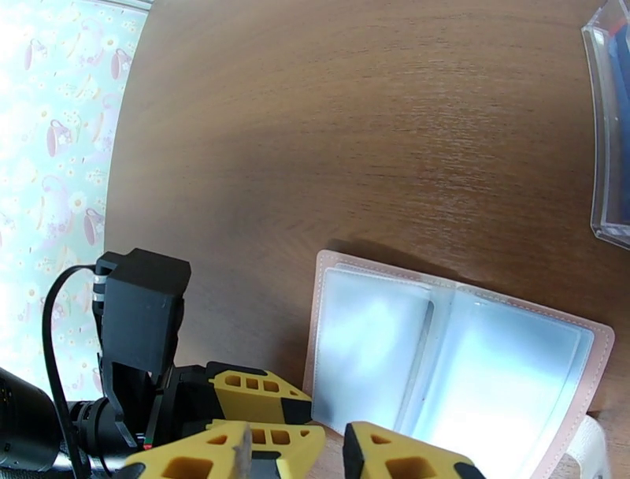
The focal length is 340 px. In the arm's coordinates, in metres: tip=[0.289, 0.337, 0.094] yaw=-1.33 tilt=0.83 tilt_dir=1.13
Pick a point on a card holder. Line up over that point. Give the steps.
Card holder: at (473, 371)
Spot straight below the gripper: (421, 360)
Offset right in the image ~ 0.028 m
Offset up in the image ~ -0.003 m
Image right, in the arm's axes = (cos(yaw), sin(yaw)) = (cos(-1.33), sin(-1.33)) = (0.238, -0.971)
Image up, in the arm's axes = (-sin(yaw), cos(yaw)) = (0.971, 0.238)
Move = offset right * image right + offset up * image up = 0.028 * (0.238, -0.971) + (-0.003) * (0.971, 0.238) = (0.004, -0.028) m
New position = tip + move = (0.289, 0.337) + (0.004, -0.028) = (0.293, 0.309) m
Distance to move = sqrt(0.004**2 + (-0.028)**2) = 0.028 m
Lined up before the move (within 0.02 m)? 0.028 >= 0.02, so no
